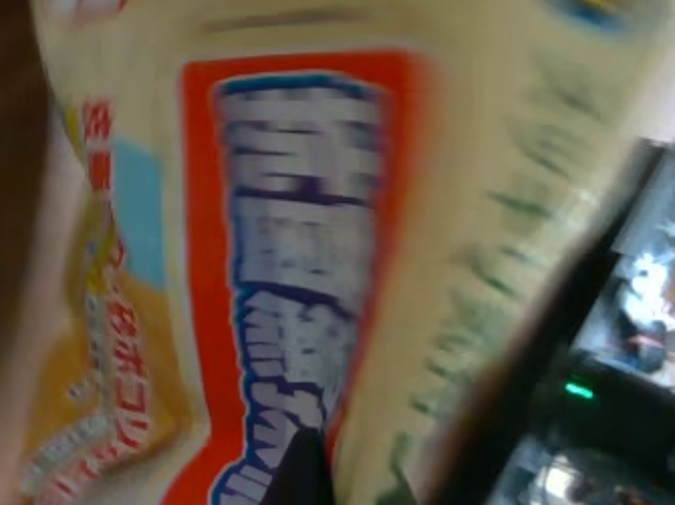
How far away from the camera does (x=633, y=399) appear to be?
1.211 ft

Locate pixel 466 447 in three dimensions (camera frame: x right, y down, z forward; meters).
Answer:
(0.076, 0.115, 0.388)

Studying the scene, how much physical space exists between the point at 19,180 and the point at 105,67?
3.2 centimetres

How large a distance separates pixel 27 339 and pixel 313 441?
0.332ft

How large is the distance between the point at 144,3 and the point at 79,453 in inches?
4.25

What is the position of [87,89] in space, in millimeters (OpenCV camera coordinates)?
(-54, -35, 140)

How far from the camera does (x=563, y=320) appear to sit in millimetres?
407

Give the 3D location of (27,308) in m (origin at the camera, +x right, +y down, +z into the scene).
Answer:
(-0.073, 0.013, 0.155)

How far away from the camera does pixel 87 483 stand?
0.160m

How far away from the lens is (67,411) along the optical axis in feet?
0.532

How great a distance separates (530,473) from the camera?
389 mm

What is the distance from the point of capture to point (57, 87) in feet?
0.463

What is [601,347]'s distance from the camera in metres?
0.407

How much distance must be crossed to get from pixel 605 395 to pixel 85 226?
0.321 metres

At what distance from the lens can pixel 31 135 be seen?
5.65 inches

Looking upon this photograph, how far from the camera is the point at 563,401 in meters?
0.387
